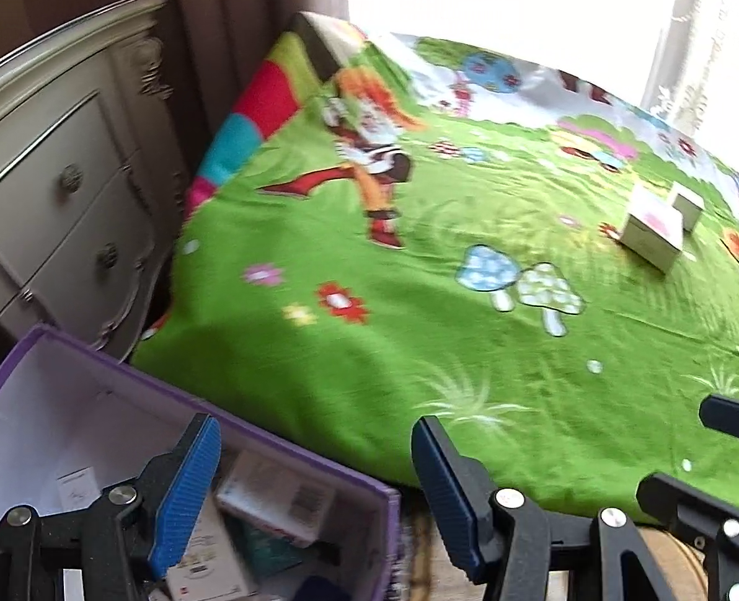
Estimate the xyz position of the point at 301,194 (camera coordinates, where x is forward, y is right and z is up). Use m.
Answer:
(0.282, -0.050, 0.082)

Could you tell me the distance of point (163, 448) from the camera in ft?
0.895

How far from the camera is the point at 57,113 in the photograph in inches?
9.68

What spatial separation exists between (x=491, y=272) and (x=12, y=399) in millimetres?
396

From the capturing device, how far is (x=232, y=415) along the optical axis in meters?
0.191

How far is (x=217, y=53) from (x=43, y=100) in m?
0.228

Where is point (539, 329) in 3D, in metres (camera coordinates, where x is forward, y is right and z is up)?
(0.245, 0.118, -0.018)

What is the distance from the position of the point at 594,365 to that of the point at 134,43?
547mm

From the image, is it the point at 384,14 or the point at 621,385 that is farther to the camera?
the point at 384,14

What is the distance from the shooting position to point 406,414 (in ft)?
0.642

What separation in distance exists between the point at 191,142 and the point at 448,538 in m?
0.549

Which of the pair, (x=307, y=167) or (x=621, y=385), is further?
(x=307, y=167)

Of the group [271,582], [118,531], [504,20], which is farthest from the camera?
[504,20]

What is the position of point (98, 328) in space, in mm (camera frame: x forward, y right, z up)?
(363, -313, -29)

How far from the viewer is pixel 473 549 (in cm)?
6.3

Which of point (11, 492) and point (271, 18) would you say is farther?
point (271, 18)

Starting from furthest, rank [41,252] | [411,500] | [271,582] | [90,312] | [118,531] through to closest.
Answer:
[90,312] → [41,252] → [271,582] → [411,500] → [118,531]

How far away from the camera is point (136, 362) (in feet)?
0.694

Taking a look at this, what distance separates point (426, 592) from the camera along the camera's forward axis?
139 mm

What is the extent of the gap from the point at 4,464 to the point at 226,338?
25.3cm

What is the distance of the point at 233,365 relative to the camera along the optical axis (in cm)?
19.9

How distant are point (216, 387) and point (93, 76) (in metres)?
0.368

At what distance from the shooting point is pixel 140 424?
0.933 ft
